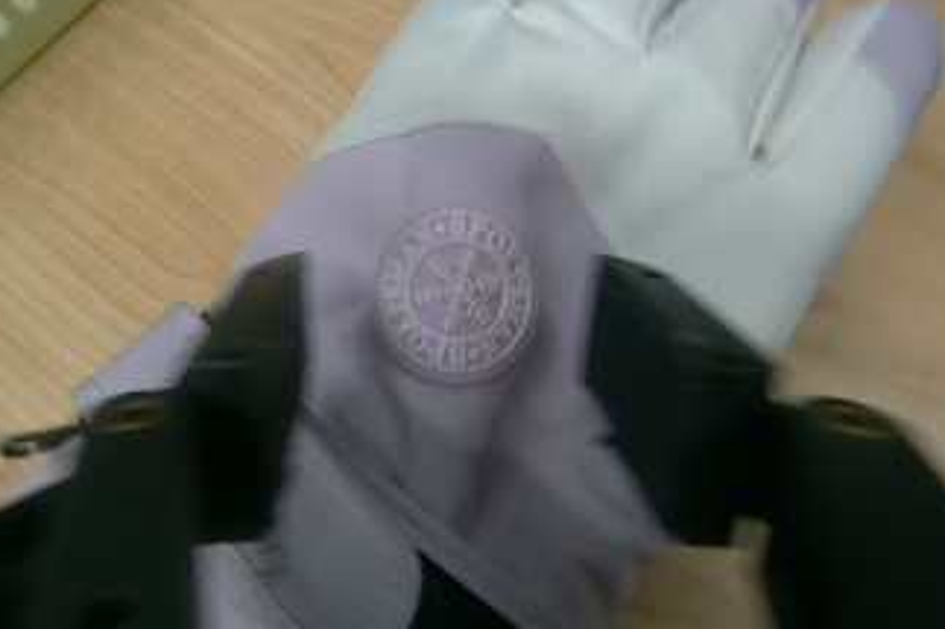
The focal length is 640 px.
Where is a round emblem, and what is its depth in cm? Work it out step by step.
Position in the image: (454, 291)
Opposite edges: (456, 209), (456, 381)
Apparent size = 381 - 209 = 172 px
Physical size ≈ 3.0 cm
Distance = focal length * physical size / apparent size = 640 * 3.0 / 172 = 11.2 cm
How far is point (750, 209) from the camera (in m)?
0.114
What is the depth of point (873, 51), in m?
0.126
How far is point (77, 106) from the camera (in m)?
0.244
